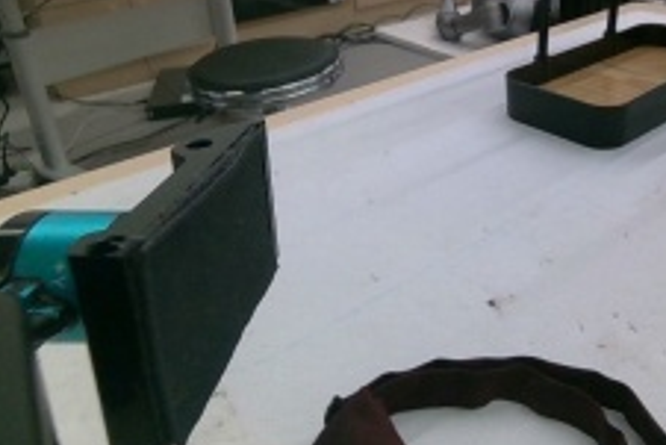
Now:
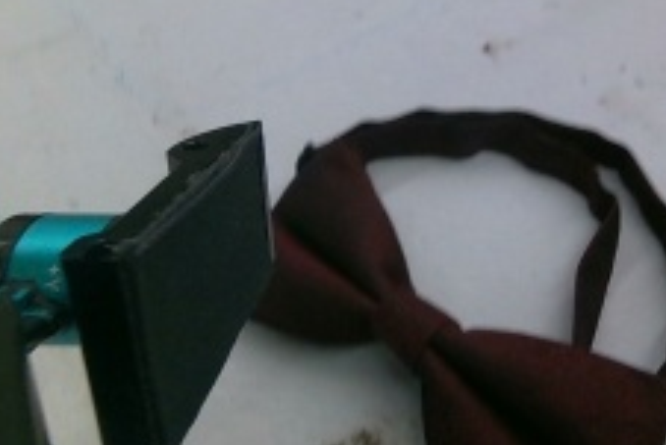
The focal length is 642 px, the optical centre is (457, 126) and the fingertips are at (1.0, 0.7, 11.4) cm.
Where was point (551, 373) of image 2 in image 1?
out of view
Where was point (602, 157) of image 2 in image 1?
[606, 398]
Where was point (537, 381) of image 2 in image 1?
out of view
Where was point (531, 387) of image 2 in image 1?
out of view
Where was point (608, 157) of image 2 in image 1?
[611, 397]
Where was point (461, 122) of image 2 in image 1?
[474, 369]
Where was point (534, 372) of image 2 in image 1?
out of view
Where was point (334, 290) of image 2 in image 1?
out of view
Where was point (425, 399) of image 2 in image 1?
out of view
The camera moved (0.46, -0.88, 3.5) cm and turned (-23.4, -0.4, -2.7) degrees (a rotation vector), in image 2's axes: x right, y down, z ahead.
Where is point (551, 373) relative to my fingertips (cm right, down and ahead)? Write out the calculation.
Same point in image 1: out of view, so can't triangulate
Estimated depth ≈ 14.0 cm
Right of the camera = (x - centre x) · depth / focal length = (551 - 457) · 14.0 / 642 = 2.0 cm
Down from the camera = (y - centre y) · depth / focal length = (373 - 126) · 14.0 / 642 = 5.4 cm
Offset = (right, down, depth) - fingertips = (2.0, 5.4, 14.0) - (1.0, 0.7, 11.4) = (1.0, 4.7, 2.6) cm
Would the fingertips close on that exact spot? no
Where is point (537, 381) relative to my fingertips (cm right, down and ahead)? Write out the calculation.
Same point in image 1: out of view, so can't triangulate
Estimated depth ≈ 13.9 cm
Right of the camera = (x - centre x) · depth / focal length = (537 - 457) · 13.9 / 642 = 1.7 cm
Down from the camera = (y - centre y) · depth / focal length = (381 - 126) · 13.9 / 642 = 5.5 cm
Offset = (right, down, depth) - fingertips = (1.7, 5.5, 13.9) - (1.0, 0.7, 11.4) = (0.7, 4.8, 2.5) cm
Would the fingertips close on that exact spot? no
